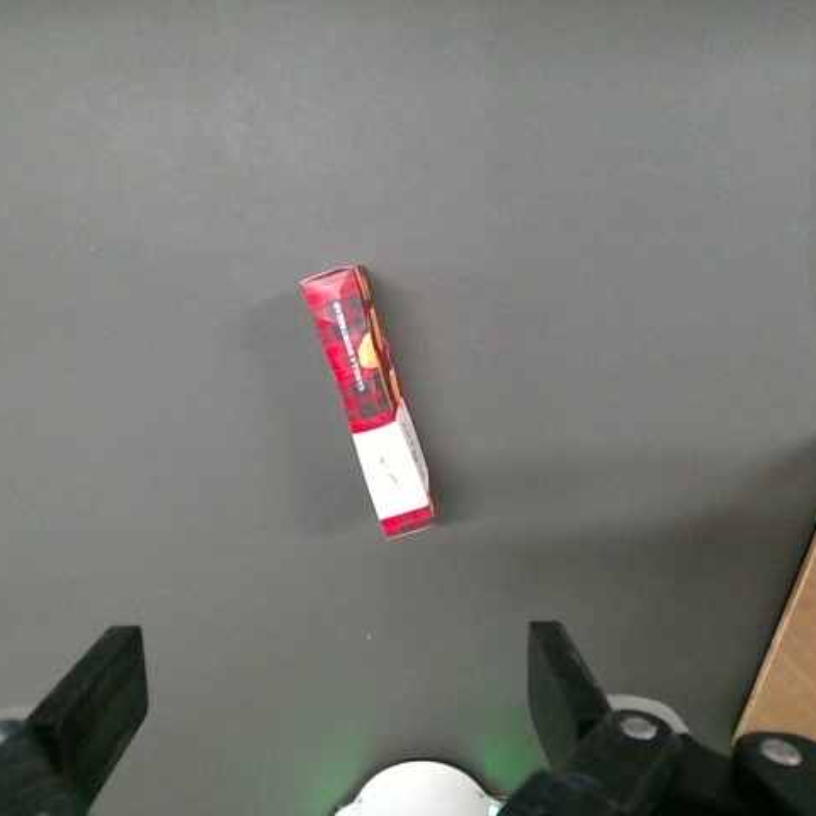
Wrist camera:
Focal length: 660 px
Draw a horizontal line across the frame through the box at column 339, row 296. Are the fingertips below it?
Yes.
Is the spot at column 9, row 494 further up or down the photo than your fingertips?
The spot at column 9, row 494 is further up in the photo.
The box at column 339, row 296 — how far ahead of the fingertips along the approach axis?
Looks like 333 millimetres.
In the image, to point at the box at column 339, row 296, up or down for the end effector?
Up, in the camera frame.
